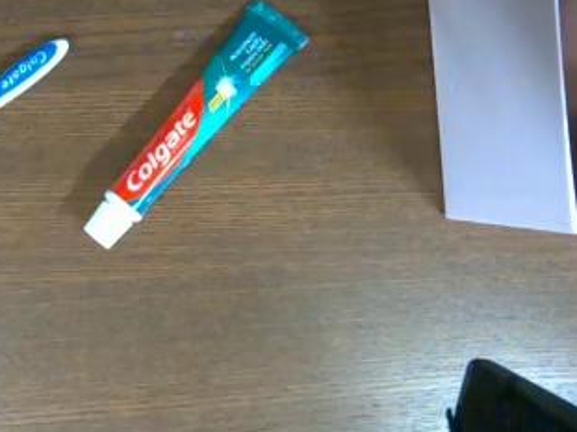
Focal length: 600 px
1. Of the two, the spot at pixel x=399, y=234 and the spot at pixel x=76, y=275, which is closest to the camera?
the spot at pixel x=76, y=275
2. Of the two, the spot at pixel x=479, y=295 and the spot at pixel x=99, y=190, which is closest to the camera?
the spot at pixel x=99, y=190
3. Range to the spot at pixel x=364, y=343 (inches)?
around 13.1 inches
4. how far apart the spot at pixel x=364, y=303 and the spot at pixel x=99, y=190
Give it in inches.
around 5.9 inches
5. Please report the distance between the lens and the spot at pixel x=277, y=258. Give it in inches.
around 12.5 inches
6. Let me know whether the spot at pixel x=364, y=303 is farther from the camera than 9.1 inches.
yes
